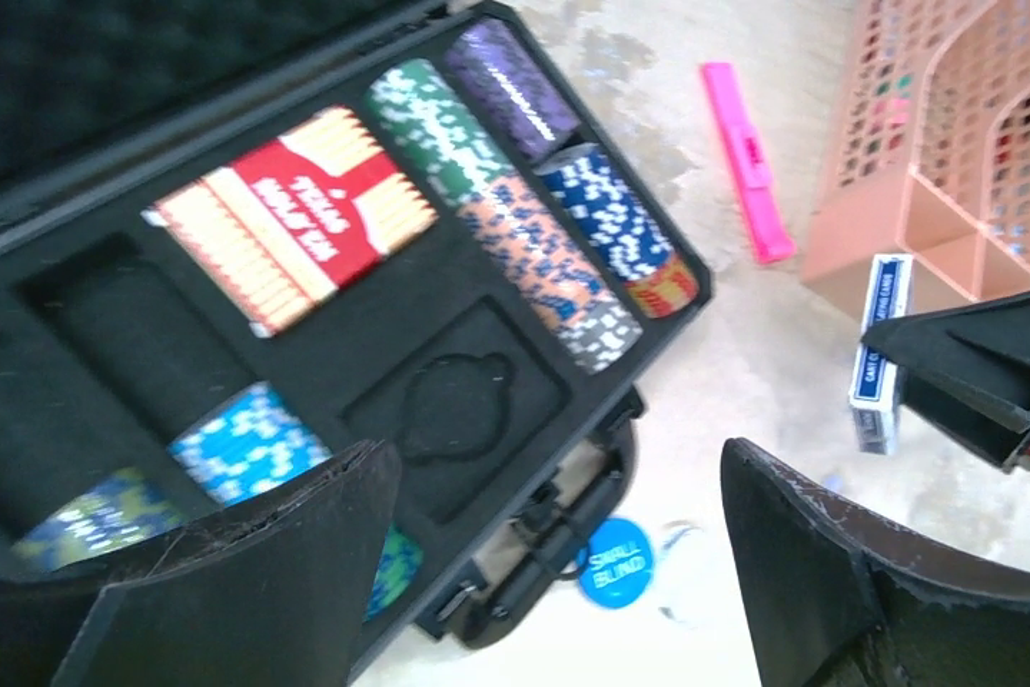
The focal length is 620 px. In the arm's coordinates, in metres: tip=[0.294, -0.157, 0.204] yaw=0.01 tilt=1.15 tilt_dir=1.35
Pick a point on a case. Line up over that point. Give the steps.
Case: at (135, 92)
Spot straight below the gripper: (414, 481)
Offset right in the image ≈ -0.128 m
Offset up in the image ≈ 0.149 m
Image right, in the arm's axes = (cos(yaw), sin(yaw)) = (cos(0.01), sin(0.01)) = (1.000, 0.010)
Image up, in the arm's axes = (-sin(yaw), cos(yaw)) = (-0.010, 1.000)
Move = offset right × image right + offset up × image up = -0.128 × (1.000, 0.010) + 0.149 × (-0.010, 1.000) = (-0.129, 0.148) m
New position = tip + move = (0.294, -0.157) + (-0.129, 0.148) = (0.165, -0.009) m
Length of the move = √((-0.129)² + 0.148²) = 0.196 m
Lined up before the move (within 0.02 m)? 0.196 ≥ 0.02, so no
